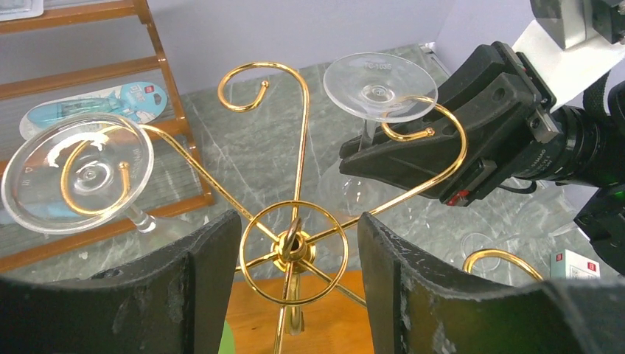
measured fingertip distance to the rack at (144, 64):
41 centimetres
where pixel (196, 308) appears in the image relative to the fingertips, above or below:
below
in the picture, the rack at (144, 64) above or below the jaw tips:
above
